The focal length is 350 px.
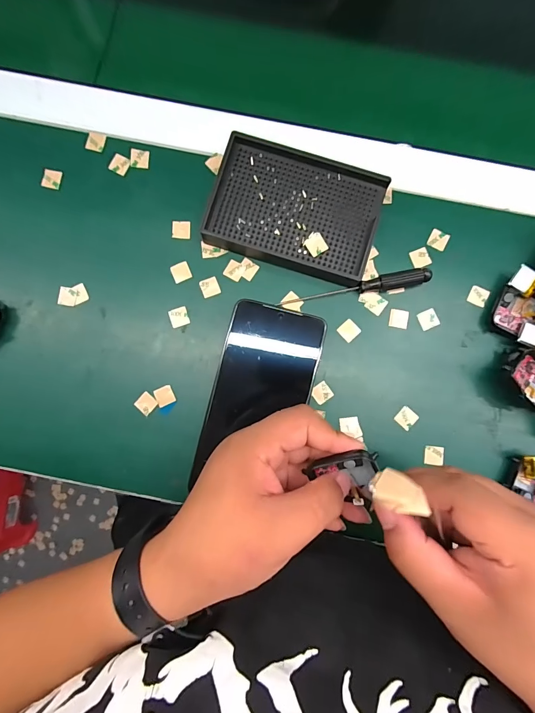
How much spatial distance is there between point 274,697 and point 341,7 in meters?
1.011

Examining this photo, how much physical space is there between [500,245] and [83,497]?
1.110m

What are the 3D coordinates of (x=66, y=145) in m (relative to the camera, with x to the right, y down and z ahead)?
(-0.178, -0.187, 0.309)

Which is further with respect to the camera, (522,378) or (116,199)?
(116,199)

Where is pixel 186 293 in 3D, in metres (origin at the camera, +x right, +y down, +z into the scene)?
(-0.070, -0.055, 0.302)

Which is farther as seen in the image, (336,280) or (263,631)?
(336,280)

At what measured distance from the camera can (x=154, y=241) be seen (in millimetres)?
303

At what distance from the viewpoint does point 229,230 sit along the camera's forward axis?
29.0cm

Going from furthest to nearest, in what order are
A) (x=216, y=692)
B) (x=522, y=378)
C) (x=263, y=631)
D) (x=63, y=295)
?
(x=63, y=295), (x=522, y=378), (x=263, y=631), (x=216, y=692)

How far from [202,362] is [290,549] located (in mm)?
167

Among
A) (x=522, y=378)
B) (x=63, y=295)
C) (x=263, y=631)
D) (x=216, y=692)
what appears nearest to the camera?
(x=216, y=692)

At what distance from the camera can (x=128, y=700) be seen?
166mm

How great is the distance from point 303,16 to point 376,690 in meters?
0.990

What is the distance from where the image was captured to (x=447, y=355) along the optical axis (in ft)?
0.978

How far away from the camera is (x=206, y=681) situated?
17.6cm

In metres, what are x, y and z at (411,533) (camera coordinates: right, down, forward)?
(0.077, 0.094, 0.185)

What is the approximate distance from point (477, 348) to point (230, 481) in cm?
23.9

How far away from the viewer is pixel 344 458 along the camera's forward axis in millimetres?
216

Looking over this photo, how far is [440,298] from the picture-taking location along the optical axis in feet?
0.984

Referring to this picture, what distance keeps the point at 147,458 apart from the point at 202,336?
0.111 meters

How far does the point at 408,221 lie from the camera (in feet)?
0.998

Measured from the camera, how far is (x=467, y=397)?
295 millimetres
